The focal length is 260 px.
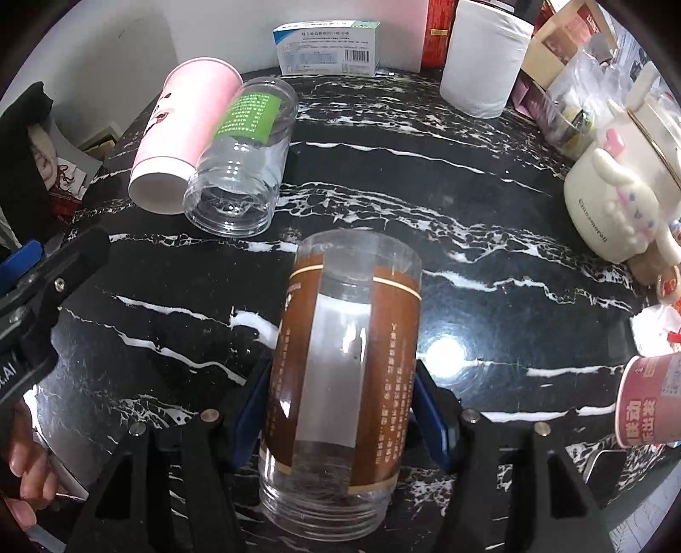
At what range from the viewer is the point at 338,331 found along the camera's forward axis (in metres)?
0.087

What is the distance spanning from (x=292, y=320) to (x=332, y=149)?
6.30 inches

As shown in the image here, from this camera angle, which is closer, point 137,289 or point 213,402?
point 213,402

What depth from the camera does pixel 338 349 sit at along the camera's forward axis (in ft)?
0.278

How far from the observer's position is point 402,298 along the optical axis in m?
0.094

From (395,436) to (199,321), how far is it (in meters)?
0.135

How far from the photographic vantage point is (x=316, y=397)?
3.16 inches

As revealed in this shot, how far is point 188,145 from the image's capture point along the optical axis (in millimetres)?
139

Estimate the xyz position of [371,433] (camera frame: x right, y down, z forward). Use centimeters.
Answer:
(1.1, 4.6, 7.7)

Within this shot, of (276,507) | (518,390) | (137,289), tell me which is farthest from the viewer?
(137,289)

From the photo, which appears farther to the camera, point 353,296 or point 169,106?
point 169,106

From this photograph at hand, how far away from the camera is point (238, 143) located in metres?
0.126

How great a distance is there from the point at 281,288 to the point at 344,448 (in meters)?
0.104

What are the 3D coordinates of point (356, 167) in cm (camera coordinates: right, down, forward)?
(1.4, -9.6, 18.2)

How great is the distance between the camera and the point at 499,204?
16.6 centimetres

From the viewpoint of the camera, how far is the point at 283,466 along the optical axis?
0.075 m

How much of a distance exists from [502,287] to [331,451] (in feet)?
0.468
